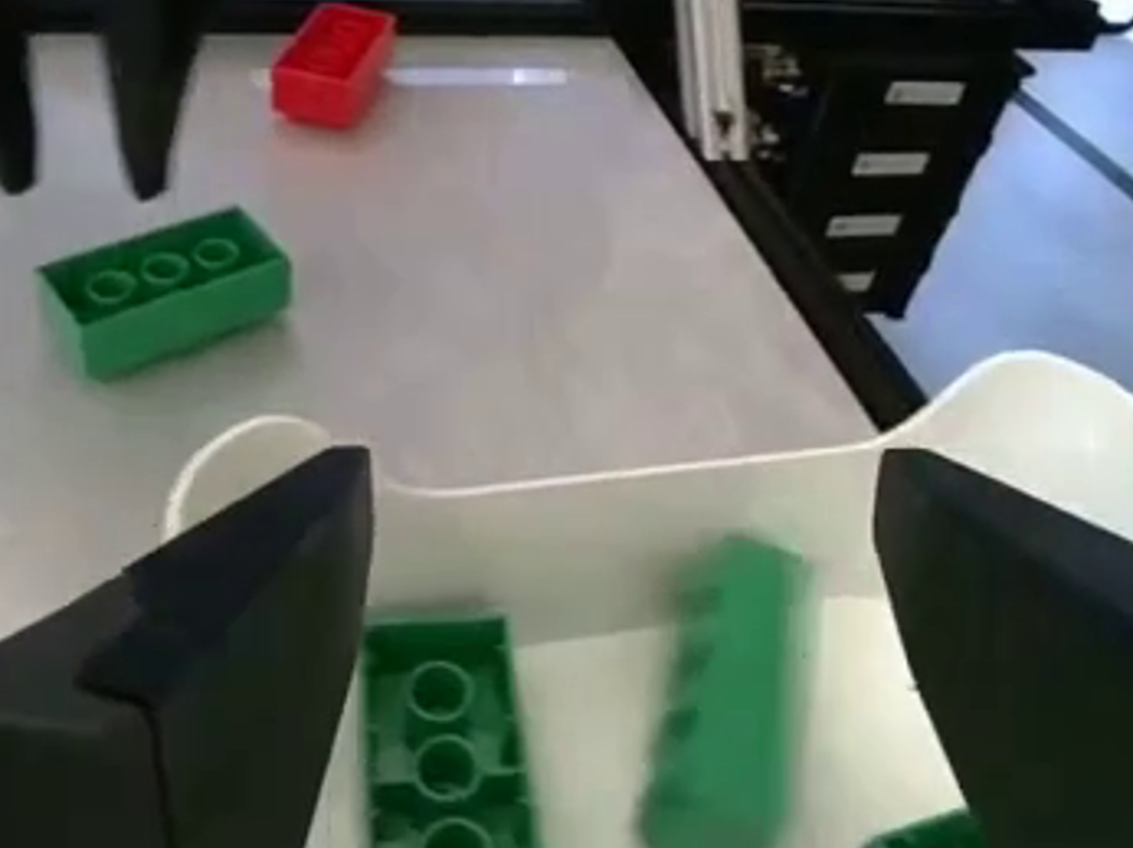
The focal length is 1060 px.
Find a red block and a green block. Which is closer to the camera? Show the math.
Red block: at (325, 76), depth ≈ 41.5 cm
Green block: at (178, 286), depth ≈ 30.7 cm
Compare the depths: 30.7 < 41.5
Closer: green block
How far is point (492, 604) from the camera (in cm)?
23.6
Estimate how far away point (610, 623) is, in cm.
25.3
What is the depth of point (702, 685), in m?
0.209
